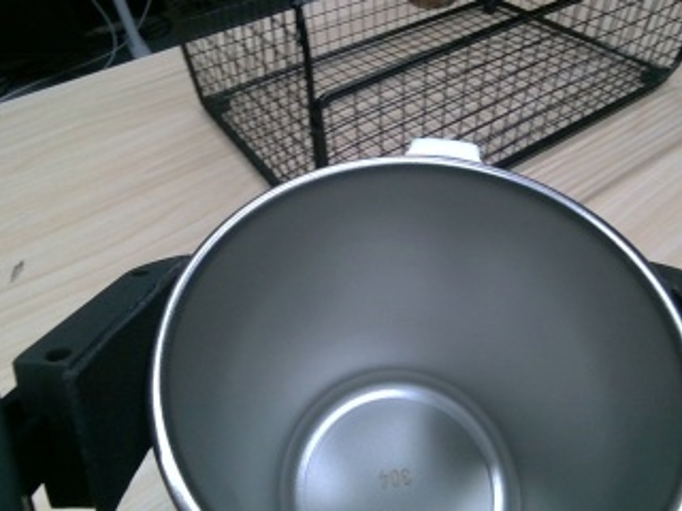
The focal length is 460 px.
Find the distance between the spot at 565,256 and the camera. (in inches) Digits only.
3.2
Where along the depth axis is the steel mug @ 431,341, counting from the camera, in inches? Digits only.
4.0
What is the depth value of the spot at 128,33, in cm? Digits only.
179.6
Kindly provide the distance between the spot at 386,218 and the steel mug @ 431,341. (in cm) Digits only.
3.0
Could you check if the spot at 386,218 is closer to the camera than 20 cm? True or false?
true
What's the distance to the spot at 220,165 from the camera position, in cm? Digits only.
32.9
